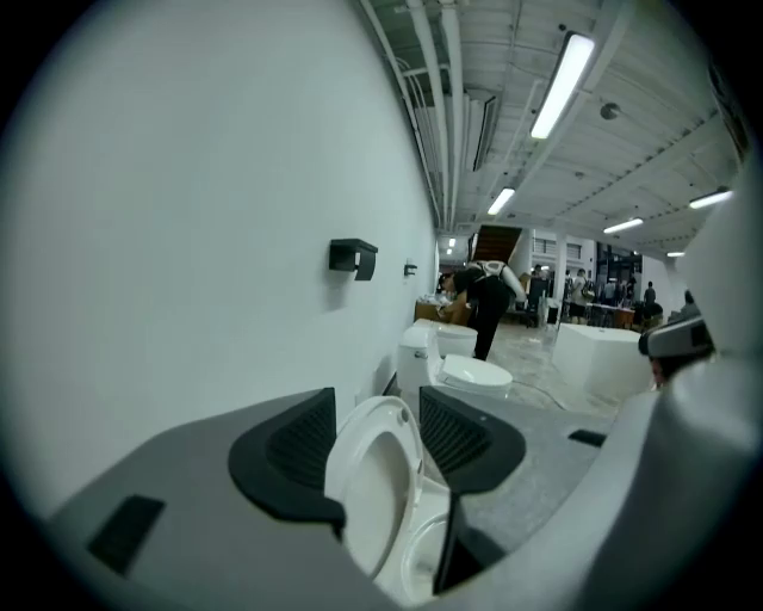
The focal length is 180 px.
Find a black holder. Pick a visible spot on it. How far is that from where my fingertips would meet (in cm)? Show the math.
Where the fingertips would meet: pixel (390, 385), depth ~ 11.0 cm
Black holder: pixel (342, 251), depth ~ 55.0 cm
Ahead = object depth - fingertip depth = 55.0 - 11.0 = 44.0 cm
Right of the fingertips ~ -12.1 cm
Down from the fingertips ~ -21.8 cm
Distance = sqrt(ahead**2 + right**2 + down**2) = sqrt(44.0**2 + (-12.1)**2 + (-21.8)**2) = 50.6 cm
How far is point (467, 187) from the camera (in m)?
2.943
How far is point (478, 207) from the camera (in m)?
3.656
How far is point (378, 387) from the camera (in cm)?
122.2
